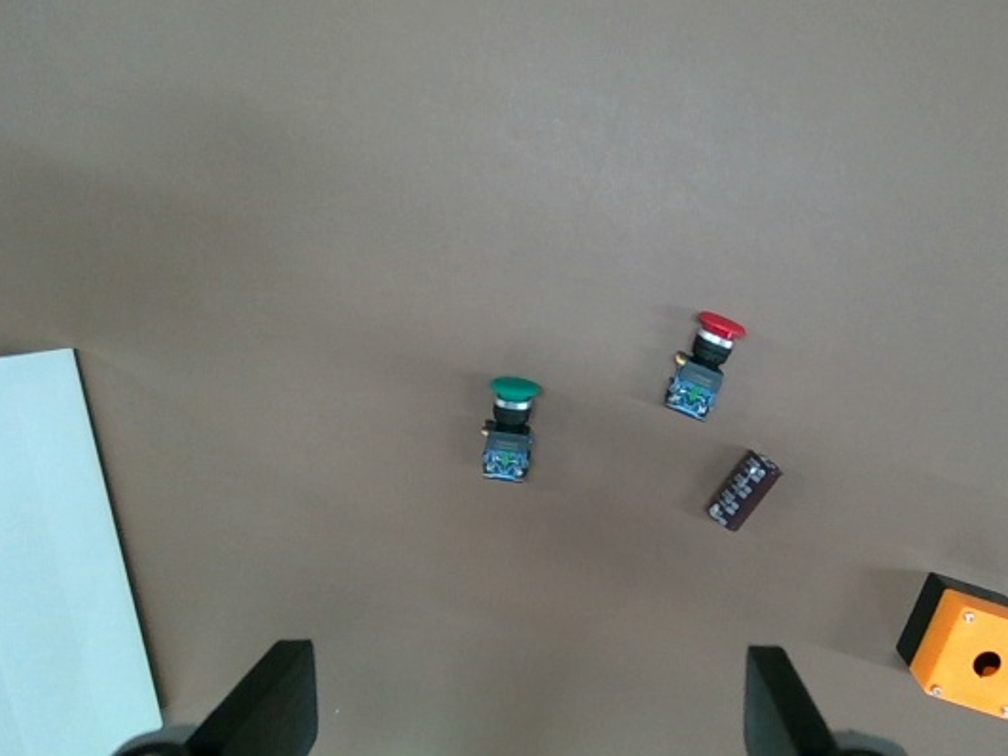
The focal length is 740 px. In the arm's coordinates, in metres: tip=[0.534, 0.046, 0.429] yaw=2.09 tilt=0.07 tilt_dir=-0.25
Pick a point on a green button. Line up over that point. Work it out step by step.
Green button: pixel (512, 389)
Where the gripper would land: (595, 379)
Error right in the image ≈ -0.064 m
Error up in the image ≈ -0.003 m
Image right, in the arm's axes = (cos(yaw), sin(yaw)) = (cos(2.09), sin(2.09)) = (-0.496, 0.868)
Image up, in the arm's axes = (-sin(yaw), cos(yaw)) = (-0.868, -0.496)
Move = error right × image right + error up × image up = -0.064 × (-0.496, 0.868) + (-0.003) × (-0.868, -0.496) = (0.034, -0.054) m
Target = tip + move = (0.534, 0.046) + (0.034, -0.054) = (0.568, -0.008) m
Length of the move = √(0.034² + (-0.054)²) = 0.064 m
Lined up to begin with (within 0.02 m)? 0.064 ≥ 0.02, so no
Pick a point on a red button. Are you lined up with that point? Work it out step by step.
Red button: pixel (715, 323)
Where the gripper would land: (595, 379)
Error right in the image ≈ 0.091 m
Error up in the image ≈ 0.047 m
Image right, in the arm's axes = (cos(yaw), sin(yaw)) = (cos(2.09), sin(2.09)) = (-0.496, 0.868)
Image up, in the arm's axes = (-sin(yaw), cos(yaw)) = (-0.868, -0.496)
Move = error right × image right + error up × image up = 0.091 × (-0.496, 0.868) + 0.047 × (-0.868, -0.496) = (-0.086, 0.056) m
Target = tip + move = (0.534, 0.046) + (-0.086, 0.056) = (0.448, 0.102) m
Length of the move = √((-0.086)² + 0.056²) = 0.103 m
Lined up (within 0.02 m)? 0.103 ≥ 0.02, so no
